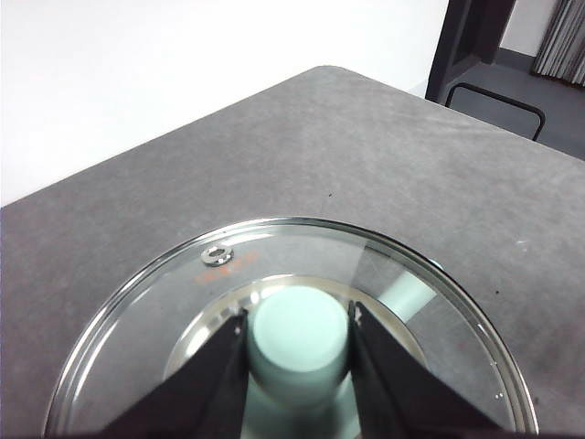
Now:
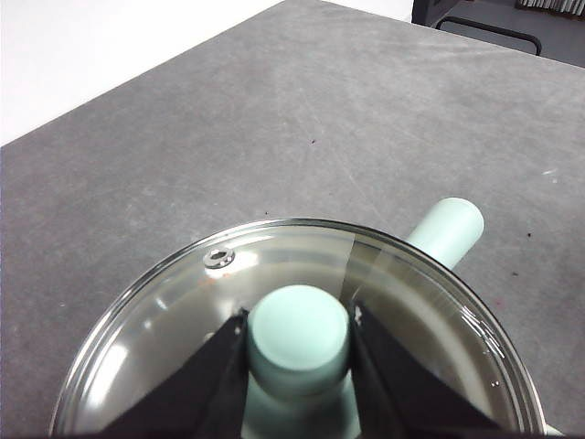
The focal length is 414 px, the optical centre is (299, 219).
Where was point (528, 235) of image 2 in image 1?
[496, 292]
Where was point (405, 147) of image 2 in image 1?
[405, 208]
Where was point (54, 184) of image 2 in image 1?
[119, 209]
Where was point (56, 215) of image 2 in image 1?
[120, 235]
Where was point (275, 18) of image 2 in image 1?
[307, 83]
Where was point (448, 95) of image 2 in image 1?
[446, 167]
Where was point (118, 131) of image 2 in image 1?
[172, 170]
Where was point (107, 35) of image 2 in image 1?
[171, 90]
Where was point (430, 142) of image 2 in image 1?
[426, 205]
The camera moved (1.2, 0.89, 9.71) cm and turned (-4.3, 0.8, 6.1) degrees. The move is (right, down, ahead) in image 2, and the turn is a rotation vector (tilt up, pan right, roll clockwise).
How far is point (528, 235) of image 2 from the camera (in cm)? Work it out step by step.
In image 1: (496, 292)
Lens distortion: small
With the camera's turn undone = (496, 292) rotated by (4.3, -0.8, -6.1) degrees = (492, 239)
Parallax in x = 492 − 528 = -36 px
Pixels from centre = 492 − 299 = 193 px
Depth = (focal length × move right − pixels from centre × move ahead) ÷ parallax = (414 × 1.2 − 193 × 9.71) ÷ (-36) = (496.8 − 1874.03) ÷ (-36) = -1377.23 ÷ (-36) = 38.3 cm
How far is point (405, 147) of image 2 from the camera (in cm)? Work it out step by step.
In image 1: (405, 208)
Lens distortion: small
With the camera's turn undone = (405, 208) rotated by (4.3, -0.8, -6.1) degrees = (396, 166)
Parallax in y = 166 − 147 = 19 px
Pixels from centre = 166 − 219 = -53 px
Depth = (focal length × move down − pixels from centre × move ahead) ÷ parallax = (414 × 0.89 − (-53) × 9.71) ÷ 19 = (368.46 − (-514.63)) ÷ 19 = 883.09 ÷ 19 = 46.5 cm
